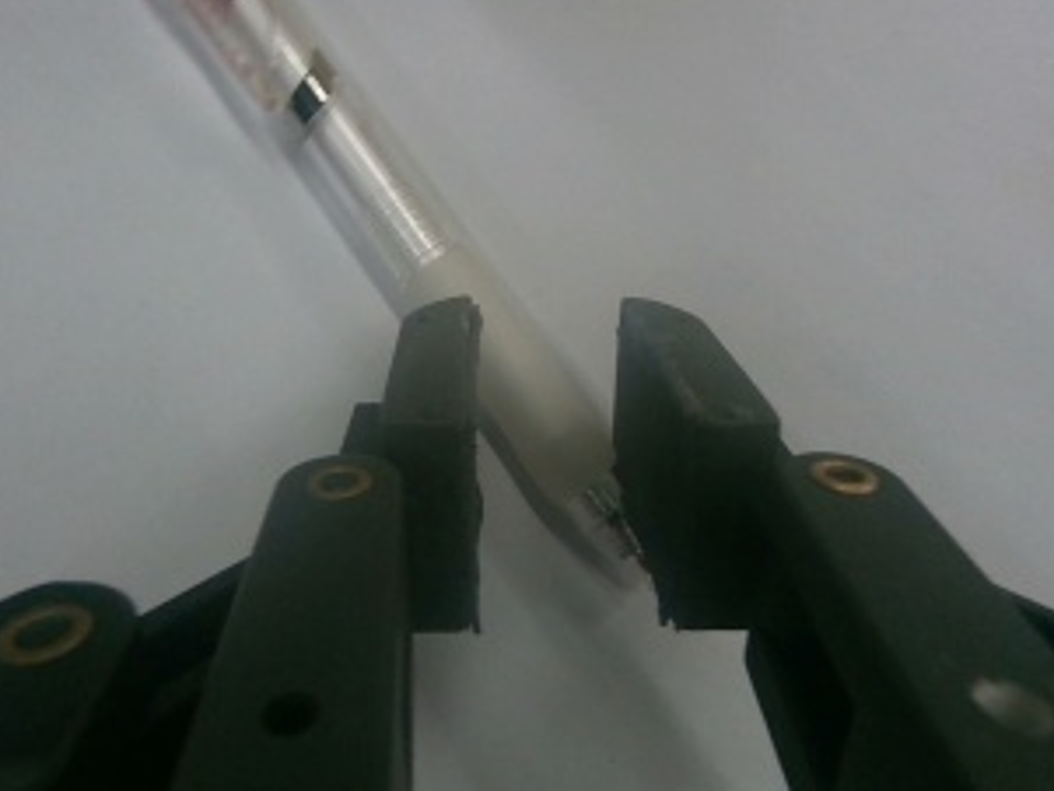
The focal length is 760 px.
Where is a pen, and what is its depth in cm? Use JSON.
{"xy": [541, 425], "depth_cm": 9.9}
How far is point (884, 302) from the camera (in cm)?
12.9
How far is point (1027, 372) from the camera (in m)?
0.129
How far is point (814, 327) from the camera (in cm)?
12.6
